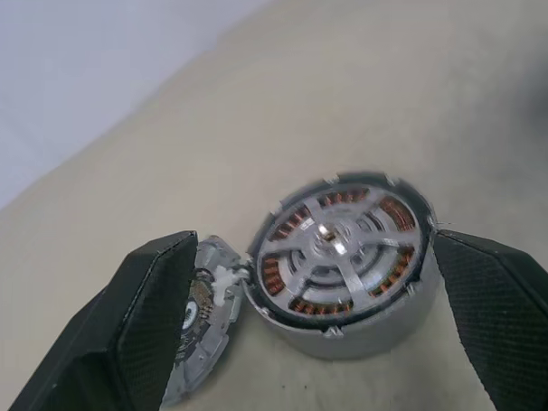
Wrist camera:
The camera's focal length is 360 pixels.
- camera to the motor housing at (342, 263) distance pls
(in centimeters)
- 15.4 centimeters
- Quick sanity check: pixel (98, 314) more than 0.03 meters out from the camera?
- Yes
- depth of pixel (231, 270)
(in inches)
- 7.4 inches
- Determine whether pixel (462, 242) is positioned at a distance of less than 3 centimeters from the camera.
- No
